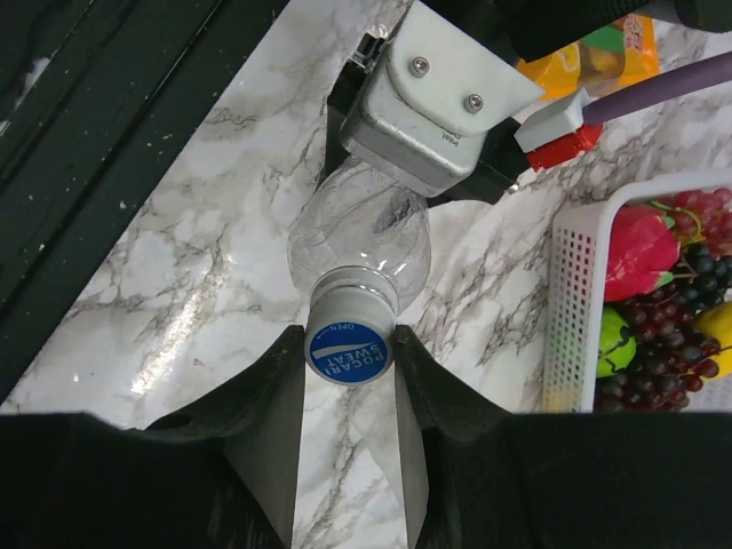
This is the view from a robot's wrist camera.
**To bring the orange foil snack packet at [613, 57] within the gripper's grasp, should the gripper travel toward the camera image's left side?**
No.

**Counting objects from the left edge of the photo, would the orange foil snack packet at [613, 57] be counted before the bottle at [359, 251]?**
No.

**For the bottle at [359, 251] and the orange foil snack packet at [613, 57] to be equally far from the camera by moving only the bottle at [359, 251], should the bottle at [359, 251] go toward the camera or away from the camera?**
Away from the camera.

